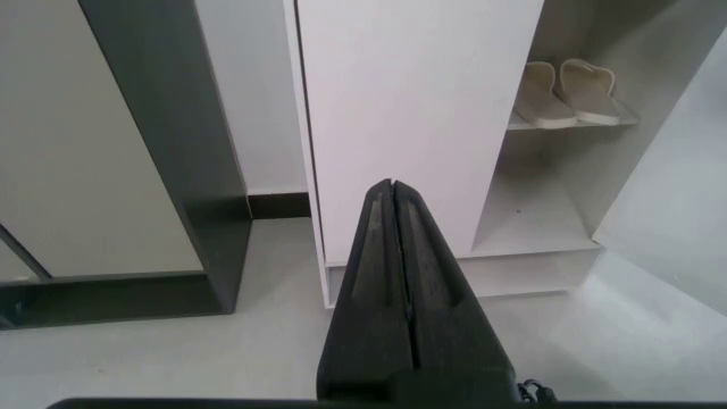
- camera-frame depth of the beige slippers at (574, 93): 679 mm
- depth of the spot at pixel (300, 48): 422 mm
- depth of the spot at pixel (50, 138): 489 mm
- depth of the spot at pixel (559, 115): 620 mm
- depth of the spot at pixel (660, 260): 677 mm
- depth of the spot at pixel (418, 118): 509 mm
